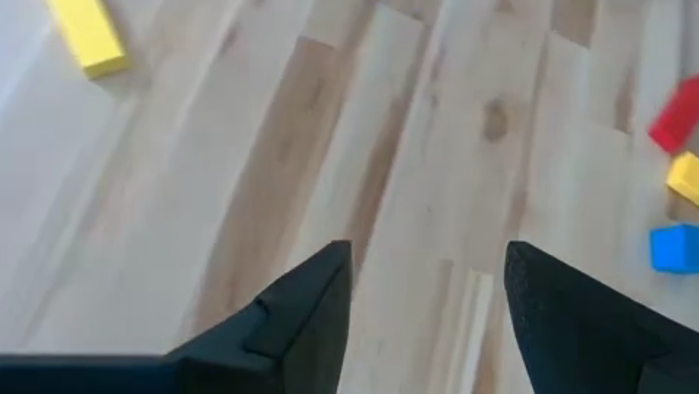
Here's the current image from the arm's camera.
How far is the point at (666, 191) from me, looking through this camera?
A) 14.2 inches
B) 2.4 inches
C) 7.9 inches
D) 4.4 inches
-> A)
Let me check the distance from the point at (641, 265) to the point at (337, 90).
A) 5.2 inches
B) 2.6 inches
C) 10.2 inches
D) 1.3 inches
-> C)
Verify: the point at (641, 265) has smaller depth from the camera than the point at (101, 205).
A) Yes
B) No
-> B)
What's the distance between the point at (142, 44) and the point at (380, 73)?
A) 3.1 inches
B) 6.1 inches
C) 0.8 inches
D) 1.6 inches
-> B)
